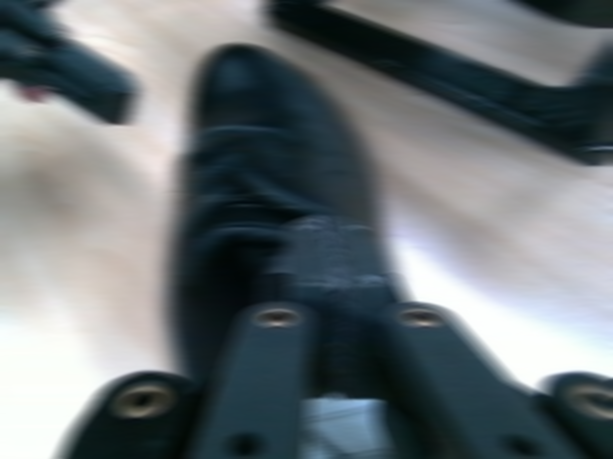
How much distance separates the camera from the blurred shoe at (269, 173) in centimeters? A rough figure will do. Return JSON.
{"estimate_cm": 16}
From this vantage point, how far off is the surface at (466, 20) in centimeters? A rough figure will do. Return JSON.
{"estimate_cm": 29}
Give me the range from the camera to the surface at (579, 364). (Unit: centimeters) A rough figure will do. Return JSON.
{"estimate_cm": 18}
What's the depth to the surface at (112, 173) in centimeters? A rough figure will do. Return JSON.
{"estimate_cm": 31}
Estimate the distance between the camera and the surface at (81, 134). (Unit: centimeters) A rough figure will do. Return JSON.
{"estimate_cm": 34}
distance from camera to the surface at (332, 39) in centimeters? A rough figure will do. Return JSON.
{"estimate_cm": 30}
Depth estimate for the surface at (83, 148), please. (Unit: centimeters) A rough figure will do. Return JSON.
{"estimate_cm": 33}
